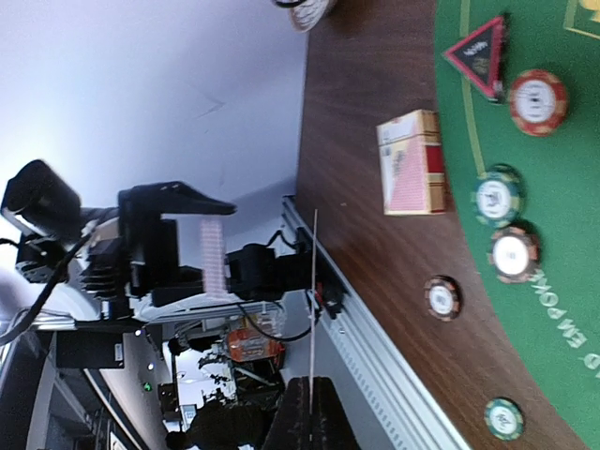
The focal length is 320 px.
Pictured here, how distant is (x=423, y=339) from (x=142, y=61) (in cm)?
62.1

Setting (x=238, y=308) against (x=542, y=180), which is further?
(x=238, y=308)

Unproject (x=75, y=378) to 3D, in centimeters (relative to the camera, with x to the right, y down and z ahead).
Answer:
(-312.9, 212.4, 319.4)

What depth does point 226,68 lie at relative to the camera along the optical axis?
542 millimetres

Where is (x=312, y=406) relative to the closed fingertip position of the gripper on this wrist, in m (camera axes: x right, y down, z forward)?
(0.001, -0.003, -0.013)

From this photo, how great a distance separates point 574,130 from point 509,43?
0.077 metres

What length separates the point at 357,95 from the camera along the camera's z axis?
1.225 feet

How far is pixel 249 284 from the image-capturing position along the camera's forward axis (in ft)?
1.545

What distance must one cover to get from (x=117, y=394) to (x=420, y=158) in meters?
5.265

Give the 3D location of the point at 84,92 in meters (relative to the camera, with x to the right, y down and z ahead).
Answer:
(-0.415, -0.246, 0.466)

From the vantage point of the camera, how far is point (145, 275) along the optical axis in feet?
0.866

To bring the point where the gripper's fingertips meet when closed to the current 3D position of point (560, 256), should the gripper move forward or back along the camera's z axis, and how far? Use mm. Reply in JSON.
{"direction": "forward", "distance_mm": 62}

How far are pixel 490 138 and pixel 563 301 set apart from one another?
125mm

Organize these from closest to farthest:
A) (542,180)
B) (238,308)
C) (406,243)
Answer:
(542,180)
(406,243)
(238,308)

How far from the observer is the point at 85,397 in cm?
336.2

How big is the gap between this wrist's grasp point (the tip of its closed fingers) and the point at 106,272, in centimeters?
15.5

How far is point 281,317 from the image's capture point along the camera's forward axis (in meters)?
0.825

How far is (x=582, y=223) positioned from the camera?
13.8 centimetres

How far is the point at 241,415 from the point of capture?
8.065ft

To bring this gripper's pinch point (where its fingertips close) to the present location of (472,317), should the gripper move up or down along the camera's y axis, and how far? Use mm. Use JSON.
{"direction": "down", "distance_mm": 24}

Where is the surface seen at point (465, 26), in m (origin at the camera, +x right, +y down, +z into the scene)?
(0.127, -0.155, 0.196)

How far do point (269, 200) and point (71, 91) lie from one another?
48.6 centimetres

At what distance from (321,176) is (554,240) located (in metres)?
0.383

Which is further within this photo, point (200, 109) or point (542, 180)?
point (200, 109)

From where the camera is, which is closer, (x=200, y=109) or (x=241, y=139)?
(x=200, y=109)

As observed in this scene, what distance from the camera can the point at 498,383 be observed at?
201 mm

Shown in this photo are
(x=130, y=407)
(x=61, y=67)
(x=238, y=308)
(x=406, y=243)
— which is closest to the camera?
(x=406, y=243)
